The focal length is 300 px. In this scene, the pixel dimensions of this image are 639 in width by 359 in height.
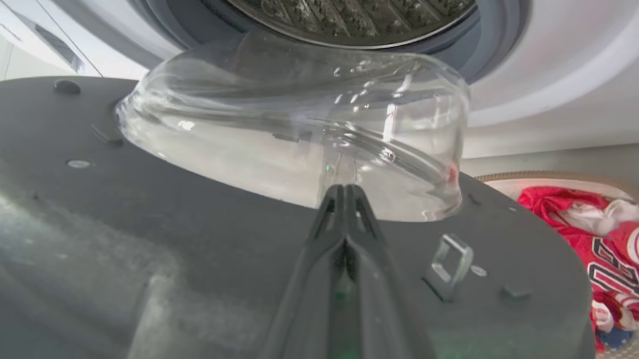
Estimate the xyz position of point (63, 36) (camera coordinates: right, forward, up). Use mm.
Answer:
(-263, 315, 146)

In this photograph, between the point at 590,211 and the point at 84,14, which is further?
the point at 590,211

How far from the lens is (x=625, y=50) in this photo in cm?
19.1

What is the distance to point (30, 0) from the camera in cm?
25.7

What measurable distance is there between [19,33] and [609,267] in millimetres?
739

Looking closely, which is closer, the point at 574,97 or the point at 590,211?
the point at 574,97

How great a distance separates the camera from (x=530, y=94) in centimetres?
29.9

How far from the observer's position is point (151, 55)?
0.38m

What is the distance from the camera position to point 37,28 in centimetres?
30.2

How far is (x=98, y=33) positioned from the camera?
0.32 m

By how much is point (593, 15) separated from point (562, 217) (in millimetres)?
354

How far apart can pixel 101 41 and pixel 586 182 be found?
58.7cm

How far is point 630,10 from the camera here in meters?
0.16

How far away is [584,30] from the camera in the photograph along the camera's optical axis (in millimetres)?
196

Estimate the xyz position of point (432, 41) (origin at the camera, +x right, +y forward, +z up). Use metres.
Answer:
(0.141, 0.364, 0.173)

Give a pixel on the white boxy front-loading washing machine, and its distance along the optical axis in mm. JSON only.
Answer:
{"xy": [593, 51], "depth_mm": 212}

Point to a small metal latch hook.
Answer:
[449, 262]

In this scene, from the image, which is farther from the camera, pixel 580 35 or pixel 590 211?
pixel 590 211

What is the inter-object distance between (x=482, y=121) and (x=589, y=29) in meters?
0.19
